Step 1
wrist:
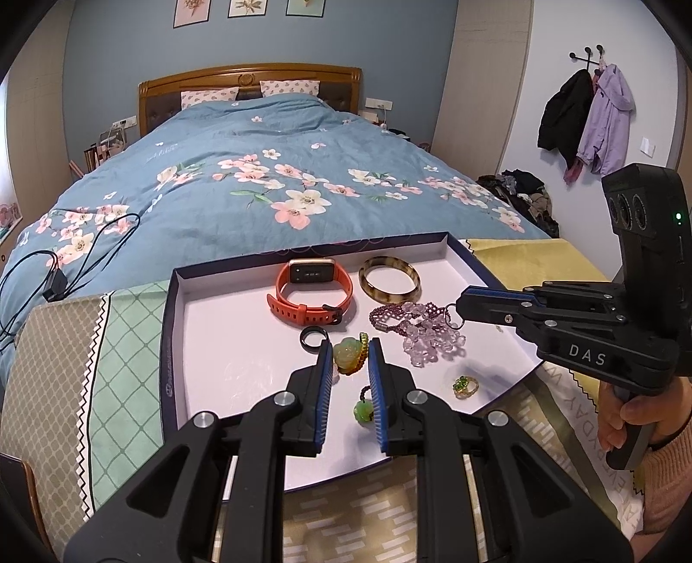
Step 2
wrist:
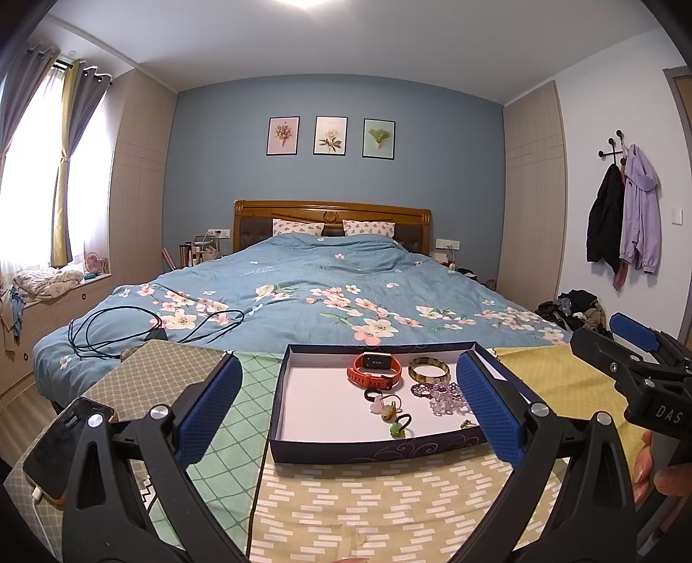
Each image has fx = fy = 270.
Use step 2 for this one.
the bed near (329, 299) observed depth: 81.1 centimeters
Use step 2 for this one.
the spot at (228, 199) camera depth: 230.9 centimeters
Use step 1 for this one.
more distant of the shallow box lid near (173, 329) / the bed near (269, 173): the bed
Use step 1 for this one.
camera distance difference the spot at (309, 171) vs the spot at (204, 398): 57.8 centimeters
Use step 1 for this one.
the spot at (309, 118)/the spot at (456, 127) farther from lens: the spot at (456, 127)
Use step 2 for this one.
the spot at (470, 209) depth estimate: 239.0 centimeters
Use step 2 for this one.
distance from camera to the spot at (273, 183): 229.8 centimeters
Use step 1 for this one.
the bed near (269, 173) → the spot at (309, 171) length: 17.1 centimeters
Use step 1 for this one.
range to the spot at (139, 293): 19.9 centimeters
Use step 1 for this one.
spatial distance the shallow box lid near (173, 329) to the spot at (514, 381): 28.2 centimeters
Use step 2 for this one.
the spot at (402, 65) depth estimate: 184.4 centimeters
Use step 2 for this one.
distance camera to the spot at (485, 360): 36.0 centimeters
